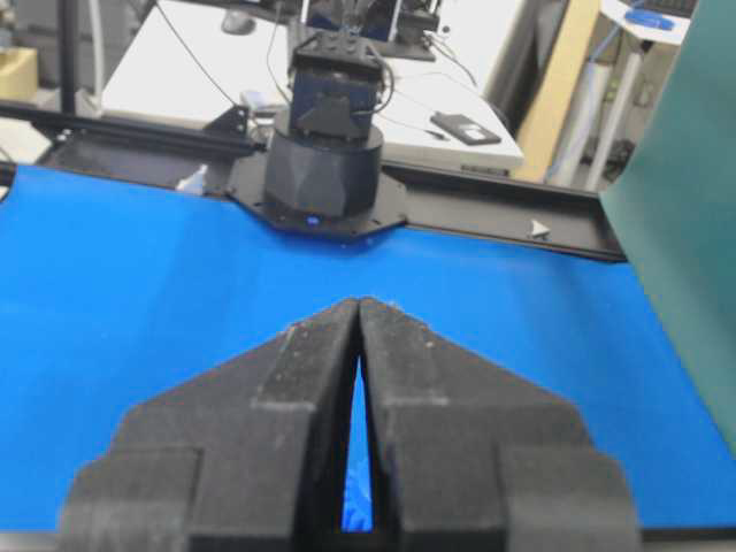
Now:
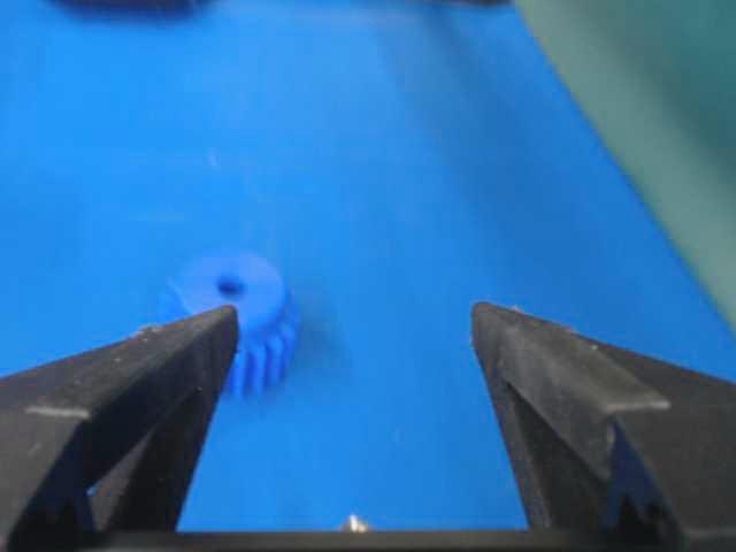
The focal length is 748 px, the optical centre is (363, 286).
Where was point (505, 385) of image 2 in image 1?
on the gripper
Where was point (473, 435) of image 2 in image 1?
out of view
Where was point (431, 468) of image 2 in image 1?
out of view
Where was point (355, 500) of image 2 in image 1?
out of view
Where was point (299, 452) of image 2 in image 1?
out of view
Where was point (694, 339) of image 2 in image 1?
out of view
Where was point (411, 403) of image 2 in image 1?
out of view
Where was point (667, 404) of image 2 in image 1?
on the gripper
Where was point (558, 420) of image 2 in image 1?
on the gripper
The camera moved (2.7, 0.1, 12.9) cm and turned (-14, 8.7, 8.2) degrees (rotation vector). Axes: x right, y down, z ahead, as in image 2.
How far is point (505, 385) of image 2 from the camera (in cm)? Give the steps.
In image 1: it moves with the camera, so can't triangulate
Depth by eye ≈ 13.6 cm
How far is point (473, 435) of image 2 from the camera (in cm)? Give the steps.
In image 1: out of view, so can't triangulate
Depth by eye ≈ 35.0 cm
